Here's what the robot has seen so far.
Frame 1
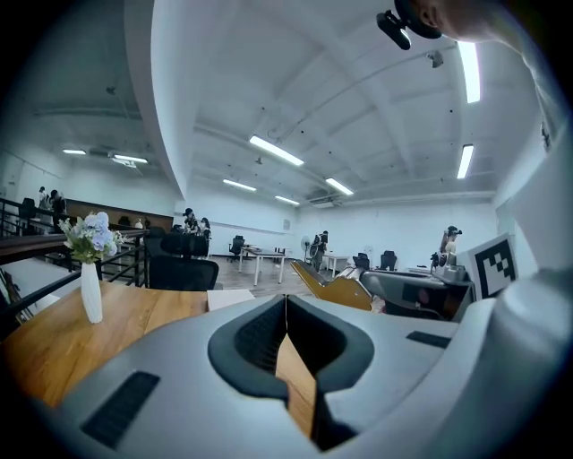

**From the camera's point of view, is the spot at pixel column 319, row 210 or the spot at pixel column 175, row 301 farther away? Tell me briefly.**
The spot at pixel column 319, row 210 sits farther back.

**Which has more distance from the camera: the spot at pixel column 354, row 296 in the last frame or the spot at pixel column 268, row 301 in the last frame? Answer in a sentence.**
My answer is the spot at pixel column 354, row 296 in the last frame.

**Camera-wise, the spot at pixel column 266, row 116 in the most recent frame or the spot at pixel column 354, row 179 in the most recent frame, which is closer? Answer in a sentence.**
It looks like the spot at pixel column 266, row 116 in the most recent frame is nearer.

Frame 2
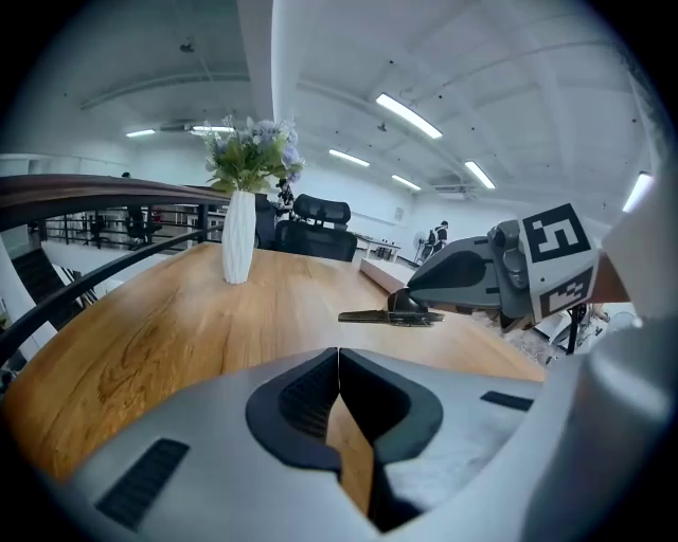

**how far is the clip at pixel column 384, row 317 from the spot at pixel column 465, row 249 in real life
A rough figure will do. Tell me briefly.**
~0.13m

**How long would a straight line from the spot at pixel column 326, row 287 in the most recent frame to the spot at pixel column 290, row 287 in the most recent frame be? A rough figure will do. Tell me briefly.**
Approximately 0.11m.

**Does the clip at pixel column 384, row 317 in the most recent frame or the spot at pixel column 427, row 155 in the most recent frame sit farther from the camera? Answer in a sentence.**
The spot at pixel column 427, row 155 in the most recent frame is the more distant one.

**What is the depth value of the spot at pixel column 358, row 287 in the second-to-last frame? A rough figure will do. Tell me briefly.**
0.15m from the camera.

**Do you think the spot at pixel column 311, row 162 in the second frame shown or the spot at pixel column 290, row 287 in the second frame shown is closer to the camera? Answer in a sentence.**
The spot at pixel column 290, row 287 in the second frame shown is in front.

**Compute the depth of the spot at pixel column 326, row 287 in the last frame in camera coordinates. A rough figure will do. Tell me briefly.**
It's roughly 0.46m from the lens.

